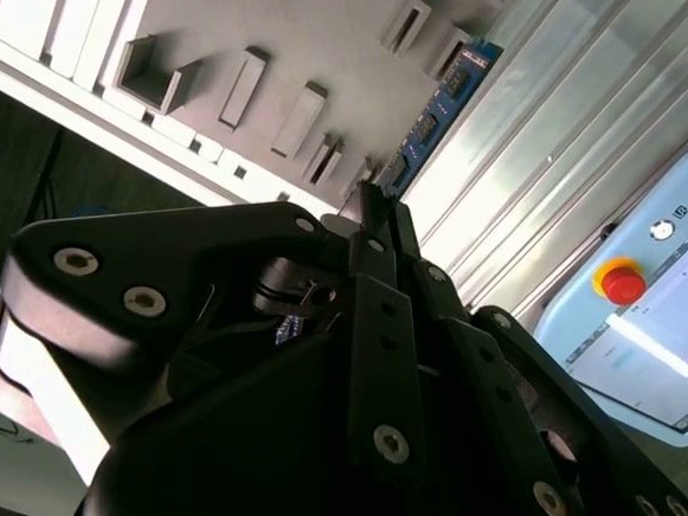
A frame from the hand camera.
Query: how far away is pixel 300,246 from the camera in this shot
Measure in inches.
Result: 4.4 in
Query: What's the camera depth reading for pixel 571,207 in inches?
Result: 15.1 in
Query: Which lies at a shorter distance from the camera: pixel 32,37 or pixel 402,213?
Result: pixel 402,213
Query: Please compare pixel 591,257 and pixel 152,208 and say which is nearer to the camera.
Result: pixel 591,257
